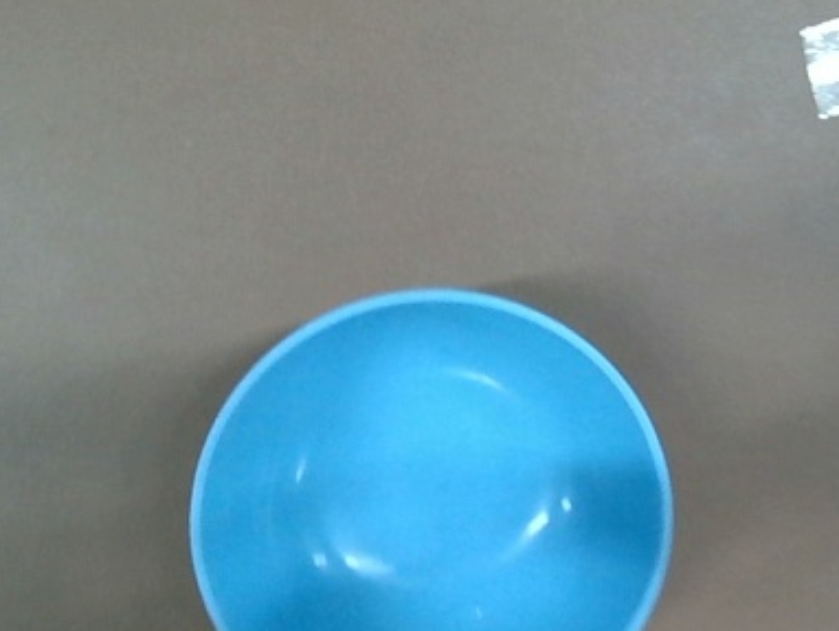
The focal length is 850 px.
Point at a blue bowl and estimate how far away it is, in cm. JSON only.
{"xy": [431, 517], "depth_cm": 28.4}
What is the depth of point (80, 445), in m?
0.281
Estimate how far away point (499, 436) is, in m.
0.279
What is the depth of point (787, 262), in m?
0.293
